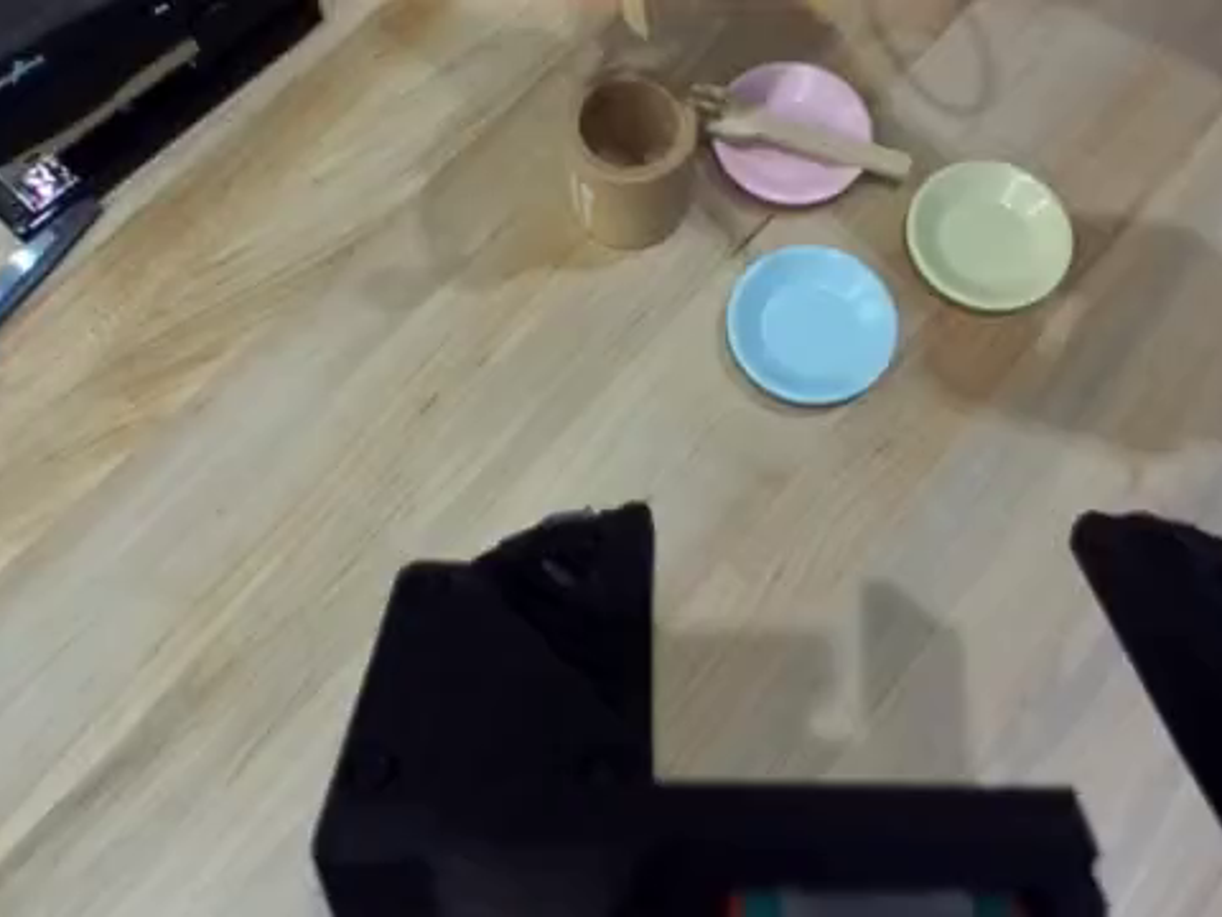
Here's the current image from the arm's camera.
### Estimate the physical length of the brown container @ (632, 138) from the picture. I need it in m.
Around 0.075 m.

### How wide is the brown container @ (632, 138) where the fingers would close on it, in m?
Around 0.052 m.

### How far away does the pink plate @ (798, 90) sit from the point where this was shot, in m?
Around 0.464 m.

